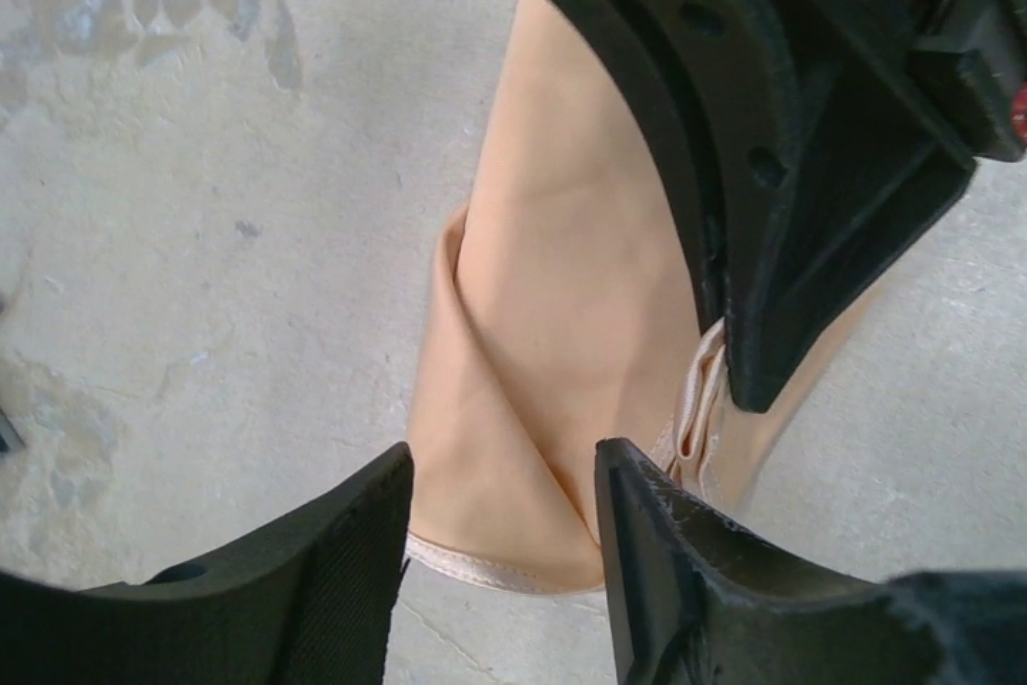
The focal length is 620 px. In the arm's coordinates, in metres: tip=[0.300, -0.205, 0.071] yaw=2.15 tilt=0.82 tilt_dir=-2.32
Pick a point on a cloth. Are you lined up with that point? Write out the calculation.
Cloth: at (568, 363)
Spot straight below the gripper: (557, 420)
Gap right in the picture ≈ 0.003 m
Gap up in the picture ≈ 0.018 m
Picture right, in the arm's axes = (cos(yaw), sin(yaw)) = (cos(2.15), sin(2.15)) = (-0.547, 0.837)
Picture up, in the arm's axes = (-sin(yaw), cos(yaw)) = (-0.837, -0.547)
Move = gap right × picture right + gap up × picture up = 0.003 × (-0.547, 0.837) + 0.018 × (-0.837, -0.547) = (-0.017, -0.007) m
Goal = tip + move = (0.300, -0.205) + (-0.017, -0.007) = (0.283, -0.212) m
Length of the move = √((-0.017)² + (-0.007)²) = 0.018 m
Lined up (within 0.02 m)? 0.018 < 0.02, so yes
